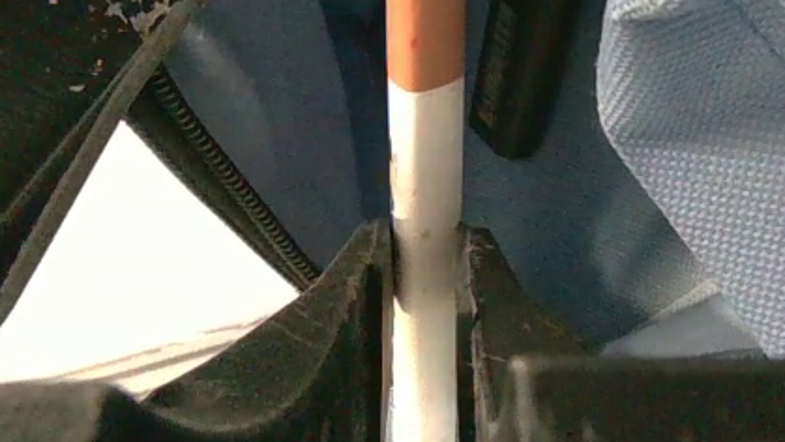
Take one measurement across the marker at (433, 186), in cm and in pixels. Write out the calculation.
Physical size ≈ 1.2 cm
Edge pixels: (392, 186), (461, 186)
Size in pixels = 461 − 392 = 69 px
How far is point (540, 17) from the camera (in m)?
0.20
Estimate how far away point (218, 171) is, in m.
0.15
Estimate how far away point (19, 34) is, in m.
0.12
